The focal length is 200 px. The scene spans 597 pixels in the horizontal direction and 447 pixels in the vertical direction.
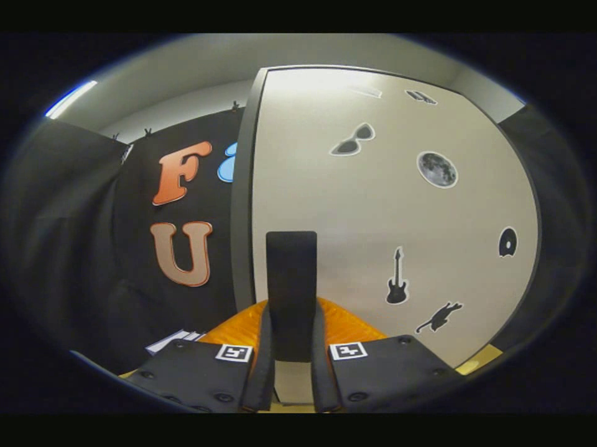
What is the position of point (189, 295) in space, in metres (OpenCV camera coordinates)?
(-0.457, 0.344, 0.722)

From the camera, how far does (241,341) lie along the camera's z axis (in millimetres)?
81

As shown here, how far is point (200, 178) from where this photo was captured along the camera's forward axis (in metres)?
0.77

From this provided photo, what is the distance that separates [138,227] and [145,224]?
64mm

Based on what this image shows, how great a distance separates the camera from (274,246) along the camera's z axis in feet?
0.38

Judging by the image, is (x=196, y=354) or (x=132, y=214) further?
(x=132, y=214)

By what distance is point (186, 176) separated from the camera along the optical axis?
779mm

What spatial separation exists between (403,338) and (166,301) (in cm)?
100.5

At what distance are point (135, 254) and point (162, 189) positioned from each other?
412 millimetres

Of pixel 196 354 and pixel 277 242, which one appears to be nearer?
pixel 196 354

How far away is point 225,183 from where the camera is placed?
0.75 meters

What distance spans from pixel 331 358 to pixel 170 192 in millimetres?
959

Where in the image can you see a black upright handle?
(291, 261)

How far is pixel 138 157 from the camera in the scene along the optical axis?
84.6cm

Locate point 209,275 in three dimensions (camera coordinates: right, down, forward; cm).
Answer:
(-34.5, 23.3, 71.8)

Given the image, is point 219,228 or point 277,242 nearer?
point 277,242

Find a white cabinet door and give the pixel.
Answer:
[387, 204]

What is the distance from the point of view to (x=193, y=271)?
2.393ft

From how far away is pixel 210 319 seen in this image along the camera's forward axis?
69.3 cm
